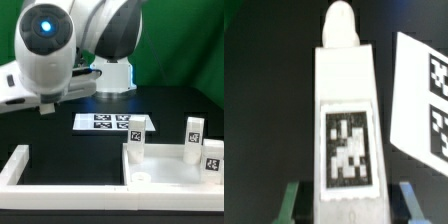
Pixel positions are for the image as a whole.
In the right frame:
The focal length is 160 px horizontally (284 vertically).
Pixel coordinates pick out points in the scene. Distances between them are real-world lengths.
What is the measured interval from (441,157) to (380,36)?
0.136 m

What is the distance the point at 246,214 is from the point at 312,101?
0.100 m

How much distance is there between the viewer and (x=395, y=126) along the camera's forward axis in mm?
213

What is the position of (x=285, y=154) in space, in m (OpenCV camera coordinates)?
(-0.059, 0.028, 0.180)

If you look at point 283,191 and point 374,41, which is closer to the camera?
point 283,191

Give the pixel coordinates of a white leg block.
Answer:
(346, 120)

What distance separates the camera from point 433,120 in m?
0.226

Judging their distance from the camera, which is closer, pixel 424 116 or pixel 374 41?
pixel 424 116

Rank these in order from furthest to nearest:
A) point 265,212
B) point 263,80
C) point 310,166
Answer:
point 263,80, point 310,166, point 265,212

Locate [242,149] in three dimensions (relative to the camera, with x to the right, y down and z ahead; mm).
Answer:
(-105, 24, 175)

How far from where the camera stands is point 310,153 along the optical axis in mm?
184

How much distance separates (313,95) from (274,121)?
0.168 ft

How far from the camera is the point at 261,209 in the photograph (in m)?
0.160

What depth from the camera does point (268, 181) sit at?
6.64 inches

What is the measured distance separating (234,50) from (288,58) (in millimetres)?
72

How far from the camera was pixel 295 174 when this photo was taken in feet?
0.572

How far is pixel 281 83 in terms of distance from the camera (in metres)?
0.209

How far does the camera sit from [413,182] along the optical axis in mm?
190
